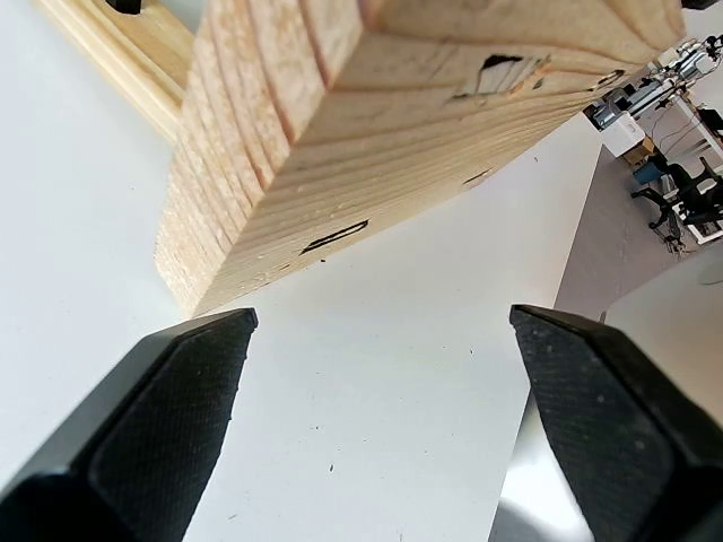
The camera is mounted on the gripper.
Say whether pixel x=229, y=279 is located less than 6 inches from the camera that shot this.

yes

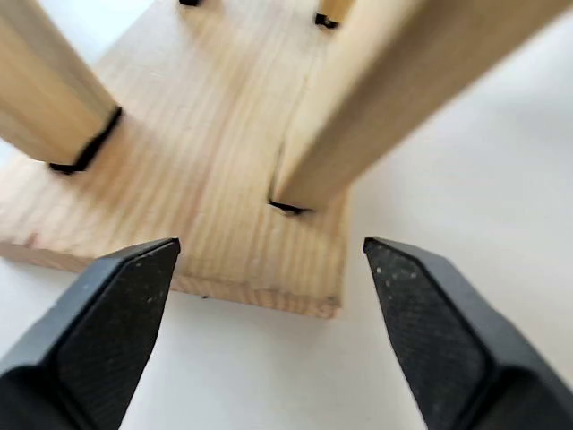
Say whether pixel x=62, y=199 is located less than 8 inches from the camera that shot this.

yes

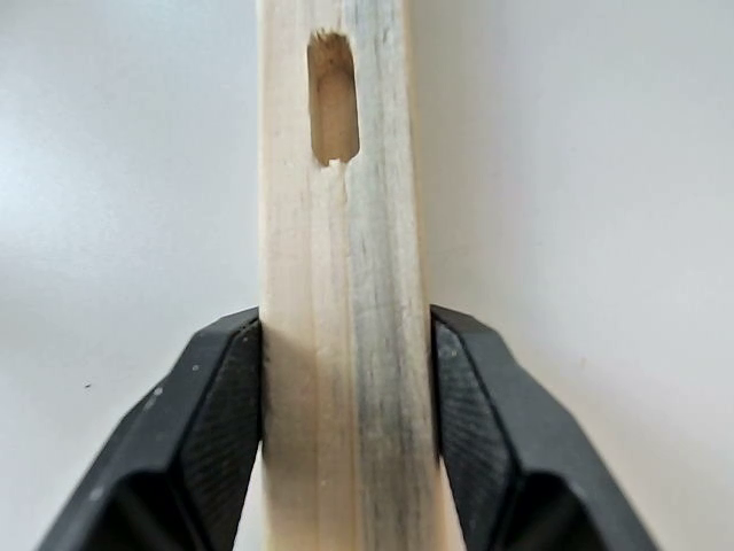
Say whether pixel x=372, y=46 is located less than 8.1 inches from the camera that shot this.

yes

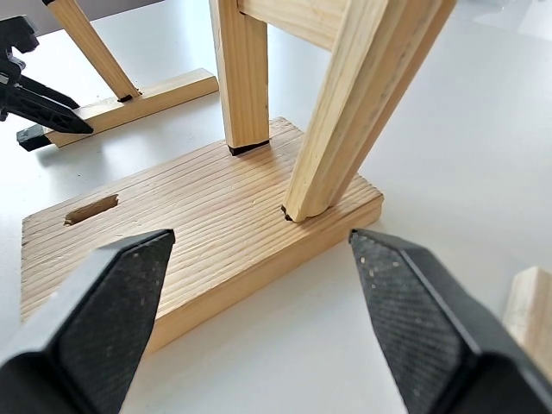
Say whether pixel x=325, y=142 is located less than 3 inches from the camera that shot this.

no

